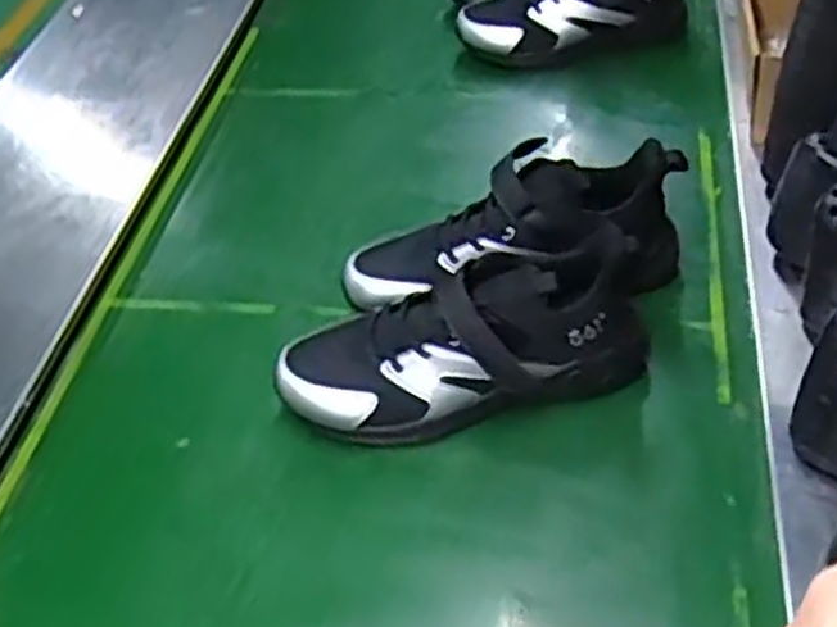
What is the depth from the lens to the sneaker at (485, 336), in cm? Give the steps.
Edge pixels: (279, 397), (632, 301)
Physical span parallel to the image plane ≈ 27.7 cm
Apparent span = √((632 − 279)² + (397 − 301)²) = 366 px
Focal length ≈ 970 px
Depth = focal length × physical span / apparent span = 970 × 27.7 / 366 = 73.4 cm
